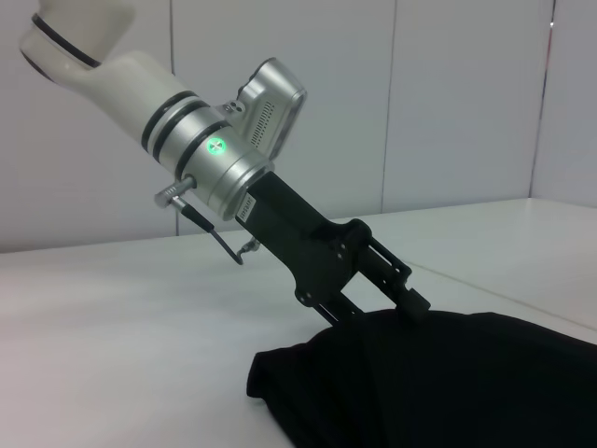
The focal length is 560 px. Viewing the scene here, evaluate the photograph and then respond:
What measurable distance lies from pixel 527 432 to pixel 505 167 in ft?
3.078

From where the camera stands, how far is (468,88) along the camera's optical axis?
1102 millimetres

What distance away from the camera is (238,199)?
0.420 metres

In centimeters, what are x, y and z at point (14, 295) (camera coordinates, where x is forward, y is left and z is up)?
(57.1, 29.0, -7.0)

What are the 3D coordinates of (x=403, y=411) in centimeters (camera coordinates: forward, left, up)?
(36.3, -6.3, -11.9)

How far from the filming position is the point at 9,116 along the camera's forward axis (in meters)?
0.708

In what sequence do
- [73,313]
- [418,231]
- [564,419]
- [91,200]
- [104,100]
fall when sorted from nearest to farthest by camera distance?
[564,419] < [104,100] < [73,313] < [91,200] < [418,231]

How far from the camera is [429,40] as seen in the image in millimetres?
1028

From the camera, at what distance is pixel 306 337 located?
486 millimetres

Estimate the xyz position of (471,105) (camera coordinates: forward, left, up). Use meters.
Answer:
(1.116, -0.328, 0.237)

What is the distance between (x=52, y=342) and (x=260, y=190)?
218 mm

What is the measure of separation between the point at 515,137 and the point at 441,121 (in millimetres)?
213

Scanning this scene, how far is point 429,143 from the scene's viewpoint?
3.558ft

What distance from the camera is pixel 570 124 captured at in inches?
45.98

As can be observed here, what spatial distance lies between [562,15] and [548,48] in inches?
2.63

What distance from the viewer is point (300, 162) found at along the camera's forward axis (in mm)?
948

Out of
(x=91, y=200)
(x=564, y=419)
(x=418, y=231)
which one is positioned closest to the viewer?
(x=564, y=419)

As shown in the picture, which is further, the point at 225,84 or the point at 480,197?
the point at 480,197

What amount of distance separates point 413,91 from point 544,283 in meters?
0.496

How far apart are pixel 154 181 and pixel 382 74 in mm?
442

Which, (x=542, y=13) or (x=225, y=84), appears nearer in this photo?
(x=225, y=84)

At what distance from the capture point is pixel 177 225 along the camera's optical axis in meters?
0.851
